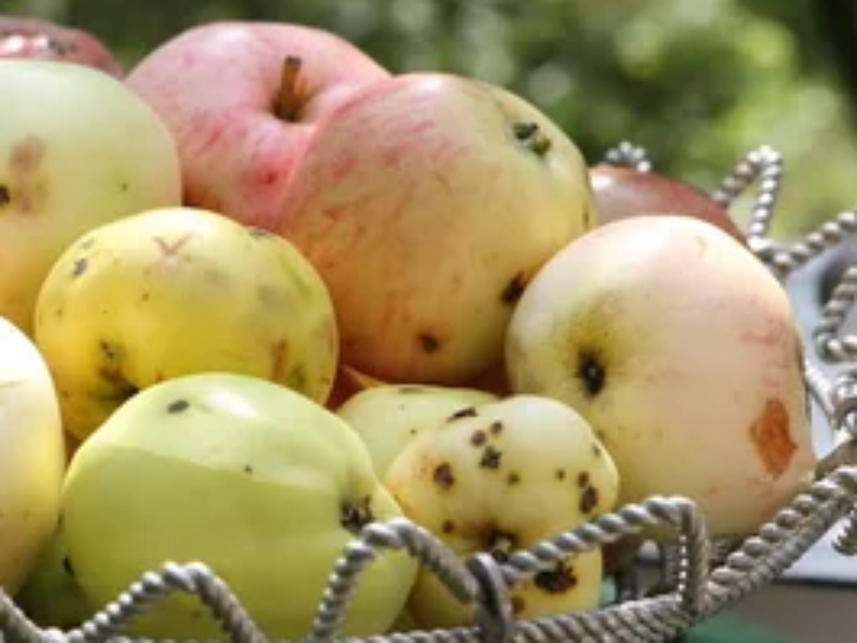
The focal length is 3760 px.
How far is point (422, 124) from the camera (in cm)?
89.4
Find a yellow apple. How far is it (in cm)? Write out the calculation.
Location: (179, 311)
Edges: (33, 321), (328, 298)
Span in pixels = √((328 - 33)² + (321 - 298)²) = 296 px
Real span ≈ 6.7 cm
Distance = focal length × real span / span in pixels = 3760 × 6.7 / 296 = 85.1 cm
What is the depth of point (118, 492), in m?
0.811
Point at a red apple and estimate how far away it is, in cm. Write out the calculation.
Location: (434, 221)
Edges: (373, 376), (486, 85)
Span in pixels = √((486 - 373)² + (376 - 85)²) = 312 px
Real span ≈ 7.4 cm
Distance = focal length × real span / span in pixels = 3760 × 7.4 / 312 = 89.2 cm
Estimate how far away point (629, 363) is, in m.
0.858
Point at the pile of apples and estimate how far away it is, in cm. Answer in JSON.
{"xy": [208, 331], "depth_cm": 85.0}
